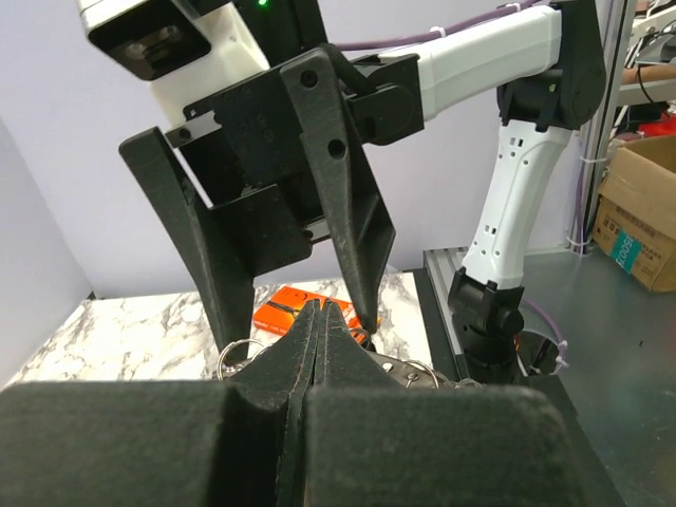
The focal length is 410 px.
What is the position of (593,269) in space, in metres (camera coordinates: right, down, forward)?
(0.462, 0.021, 0.751)

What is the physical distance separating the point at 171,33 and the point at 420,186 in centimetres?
66.5

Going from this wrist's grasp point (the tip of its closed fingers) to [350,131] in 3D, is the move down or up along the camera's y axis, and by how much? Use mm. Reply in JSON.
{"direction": "up", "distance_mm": 79}

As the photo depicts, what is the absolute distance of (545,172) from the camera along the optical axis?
45.5 centimetres

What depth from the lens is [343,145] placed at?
0.606 ft

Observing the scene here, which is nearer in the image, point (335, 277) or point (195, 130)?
point (195, 130)

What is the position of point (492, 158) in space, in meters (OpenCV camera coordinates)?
(0.281, -0.184, 0.762)

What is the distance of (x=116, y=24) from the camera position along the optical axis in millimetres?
155

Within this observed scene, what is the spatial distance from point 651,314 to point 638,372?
0.452 feet

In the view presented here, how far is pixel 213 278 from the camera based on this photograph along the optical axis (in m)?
0.189

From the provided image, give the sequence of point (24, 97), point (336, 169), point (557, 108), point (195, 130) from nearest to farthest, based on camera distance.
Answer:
1. point (336, 169)
2. point (195, 130)
3. point (557, 108)
4. point (24, 97)

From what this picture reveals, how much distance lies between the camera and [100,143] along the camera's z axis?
75.7 cm

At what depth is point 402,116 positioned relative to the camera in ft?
0.989

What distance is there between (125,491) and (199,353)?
71.9 cm

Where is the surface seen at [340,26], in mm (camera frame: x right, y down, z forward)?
(0, -359, 637)

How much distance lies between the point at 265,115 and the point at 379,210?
0.077 meters

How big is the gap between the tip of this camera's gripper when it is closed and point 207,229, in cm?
8.6

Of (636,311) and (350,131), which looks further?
(636,311)

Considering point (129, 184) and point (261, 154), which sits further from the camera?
point (129, 184)

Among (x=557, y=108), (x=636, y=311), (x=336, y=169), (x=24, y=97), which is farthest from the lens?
(x=24, y=97)

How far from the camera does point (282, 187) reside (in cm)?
22.1

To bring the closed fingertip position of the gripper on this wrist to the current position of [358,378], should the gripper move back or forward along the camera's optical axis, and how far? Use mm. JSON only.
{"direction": "back", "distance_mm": 69}

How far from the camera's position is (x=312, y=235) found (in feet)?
0.789

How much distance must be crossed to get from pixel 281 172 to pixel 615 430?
1.687 feet

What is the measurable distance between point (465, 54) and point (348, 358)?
0.330m

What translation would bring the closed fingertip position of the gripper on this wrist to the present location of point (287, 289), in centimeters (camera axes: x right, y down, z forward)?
(-9.4, 4.1, 63.9)

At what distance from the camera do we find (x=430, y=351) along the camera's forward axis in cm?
63.9
